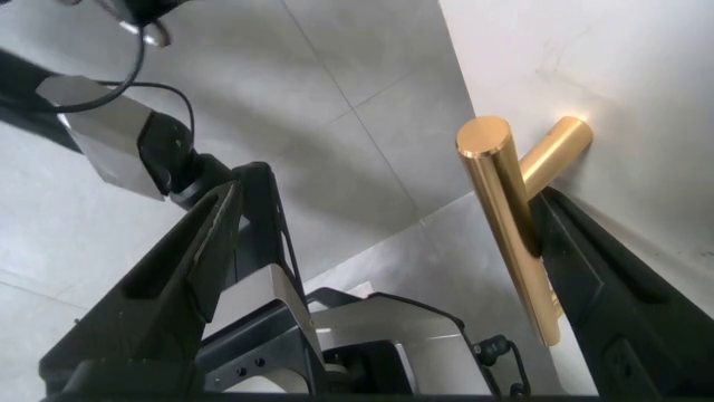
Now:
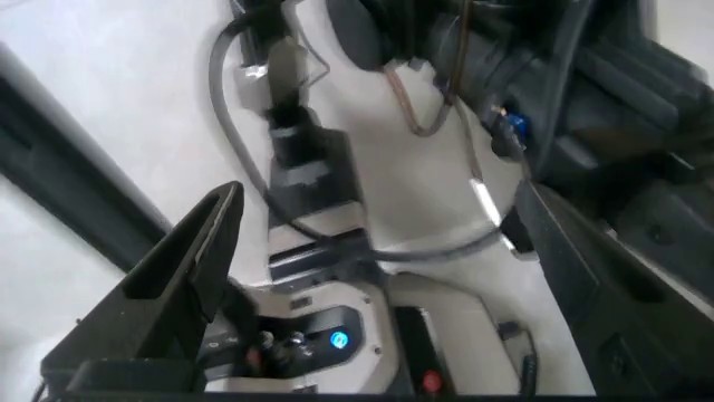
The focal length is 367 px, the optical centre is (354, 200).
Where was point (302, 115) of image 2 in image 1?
[203, 169]
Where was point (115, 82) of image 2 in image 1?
[18, 161]
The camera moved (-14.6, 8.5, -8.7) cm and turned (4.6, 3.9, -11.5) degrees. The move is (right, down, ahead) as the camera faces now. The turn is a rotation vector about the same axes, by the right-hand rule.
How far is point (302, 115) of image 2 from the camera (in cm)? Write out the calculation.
Match in image 1: (203, 169)
Lens distortion: small
With the camera's turn undone = (203, 169) rotated by (-4.6, -3.9, 11.5) degrees = (181, 165)
Shift in x = 181 - 302 = -121 px
Pixels from centre = 181 - 354 = -173 px
Depth = (focal length * move right - pixels from centre * move ahead) / shift = (367 * (-14.6) - (-173) * (-8.7)) / (-121) = (-5358.2 - 1505.1) / (-121) = -6863.3 / (-121) = 56.7 cm
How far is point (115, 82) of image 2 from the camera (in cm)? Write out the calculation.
Match in image 1: (18, 161)
Lens distortion: small
With the camera's turn undone = (18, 161) rotated by (-4.6, -3.9, 11.5) degrees = (-13, 117)
Shift in x = -13 - 115 = -128 px
Pixels from centre = -13 - 354 = -367 px
Depth = (focal length * move right - pixels from centre * move ahead) / shift = (367 * (-14.6) - (-367) * (-8.7)) / (-128) = (-5358.2 - 3192.9) / (-128) = -8551.1 / (-128) = 66.8 cm
